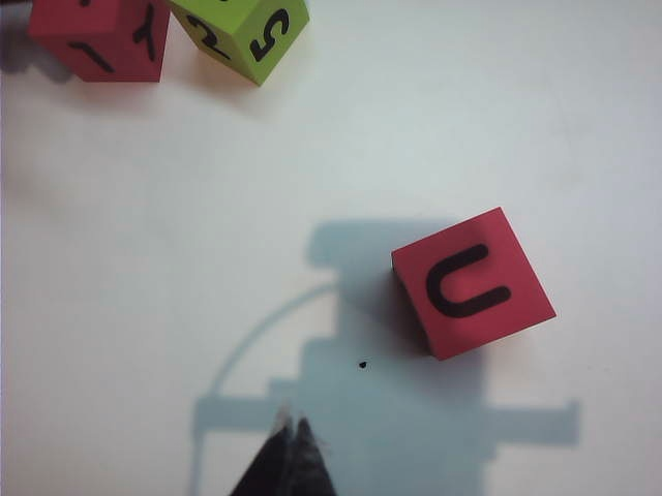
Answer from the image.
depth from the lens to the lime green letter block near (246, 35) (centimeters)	24.2
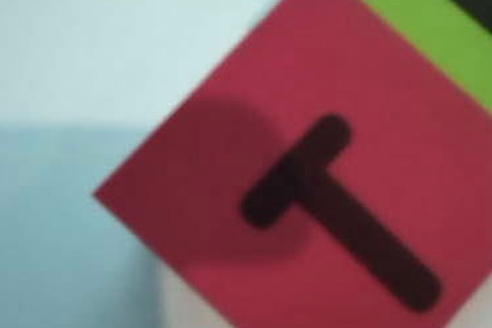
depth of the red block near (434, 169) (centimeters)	8.7
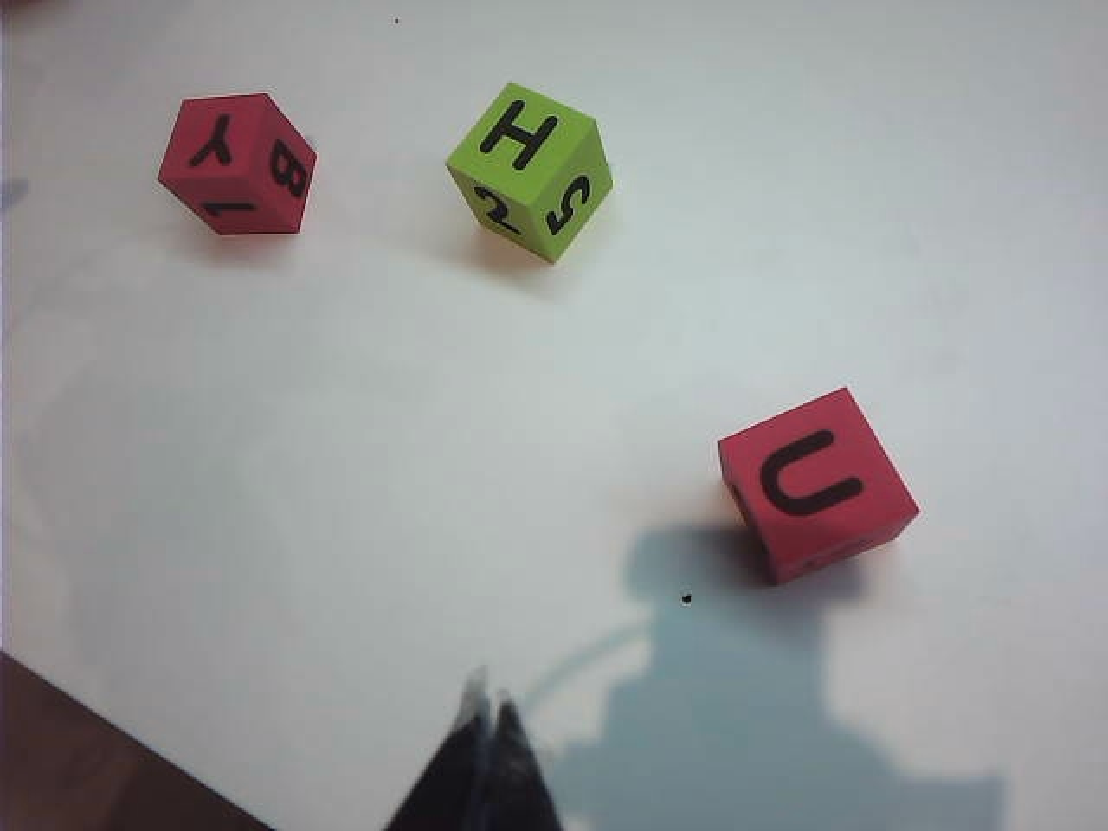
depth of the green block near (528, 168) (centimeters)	34.5
